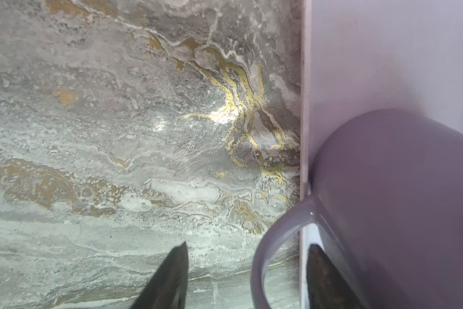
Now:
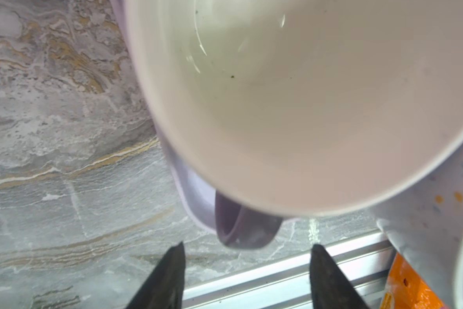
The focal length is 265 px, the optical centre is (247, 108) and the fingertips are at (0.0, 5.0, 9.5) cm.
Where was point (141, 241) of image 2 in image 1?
out of view
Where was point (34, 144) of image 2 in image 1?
[200, 261]
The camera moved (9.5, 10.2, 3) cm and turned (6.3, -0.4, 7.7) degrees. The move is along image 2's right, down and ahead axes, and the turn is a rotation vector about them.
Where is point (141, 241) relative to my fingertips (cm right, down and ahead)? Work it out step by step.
Same point in image 1: out of view, so can't triangulate
Depth by eye ≈ 16.6 cm
Right of the camera ≈ -6.7 cm
Down from the camera ≈ 7.8 cm
From the fingertips = (right, down, depth) - fingertips = (-6.7, 7.8, 16.6) - (0.0, 5.0, 9.5) = (-6.7, 2.8, 7.1) cm
Would closing now pinch that exact spot? no
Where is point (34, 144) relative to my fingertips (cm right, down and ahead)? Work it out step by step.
Same point in image 1: (200, 261)
Lens distortion: small
With the camera's turn undone = (200, 261) rotated by (-6.3, 0.4, -7.7) degrees = (223, 308)
Parallax in x = 223 - 34 = 189 px
Pixels from centre = 223 - 247 = -24 px
Depth = (focal length · move right - pixels from centre · move ahead) / parallax = (265 · 9.5 - (-24) · 3) / 189 = (2517.5 - (-72)) / 189 = 2589.5 / 189 = 13.7 cm
Right of the camera = (x - centre x) · depth / focal length = (34 - 247) · 13.7 / 265 = -11.0 cm
Down from the camera = (y - centre y) · depth / focal length = (144 - 108) · 13.7 / 265 = 1.9 cm
From the fingertips = (right, down, depth) - fingertips = (-11.0, 1.9, 13.7) - (0.0, 5.0, 9.5) = (-11.0, -3.1, 4.2) cm
Would closing now pinch that exact spot? no
